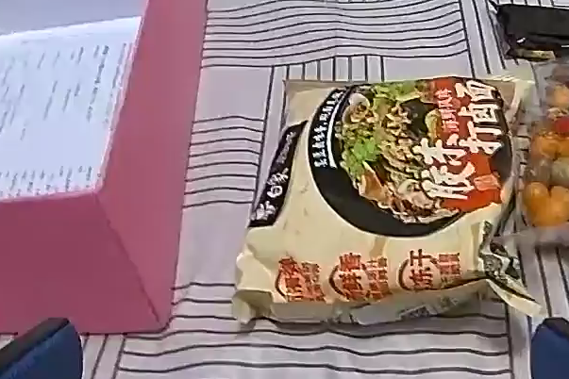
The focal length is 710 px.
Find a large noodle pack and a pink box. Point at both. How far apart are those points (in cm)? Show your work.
Large noodle pack: pixel (386, 196), depth: about 34.0 cm
Pink box: pixel (82, 255), depth: about 29.1 cm
Gap in the image plane: about 13.7 cm
Depth gap = 34.0 - 29.1 = 4.9 cm
Straight-line distance = sqrt(gap in the image plane^2 + depth gap^2) = sqrt(13.7^2 + 4.9^2) = 14.5 cm
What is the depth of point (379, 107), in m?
0.385
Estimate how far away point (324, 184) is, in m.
0.354
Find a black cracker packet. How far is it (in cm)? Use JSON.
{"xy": [538, 35], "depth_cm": 45.9}
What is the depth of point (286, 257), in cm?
33.1
